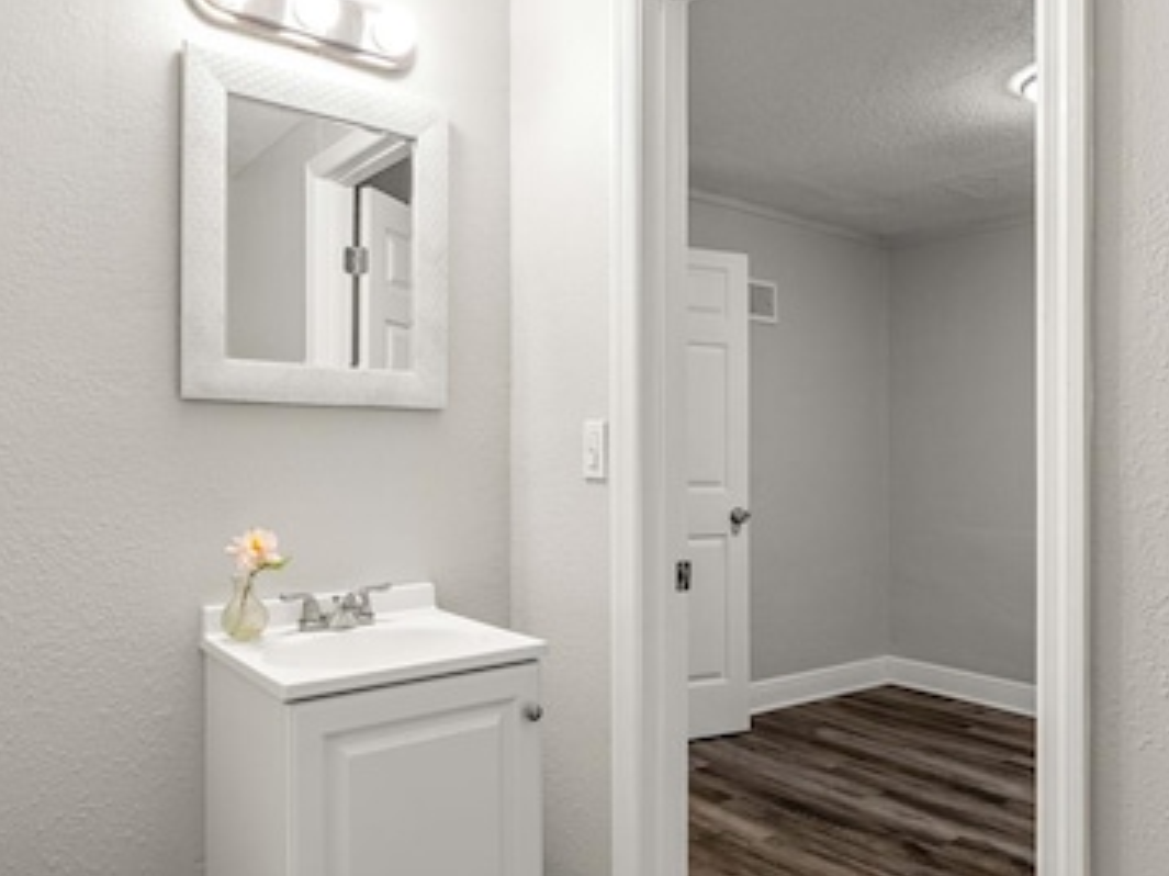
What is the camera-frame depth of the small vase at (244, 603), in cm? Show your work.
Edges: (244, 573), (244, 642)
Physical size across the line of sight ≈ 12.7 cm
Apparent size = 642 - 573 = 69 px
Focal length ≈ 930 px
Distance = focal length · physical size / apparent size = 930 · 12.7 / 69 = 171.2 cm
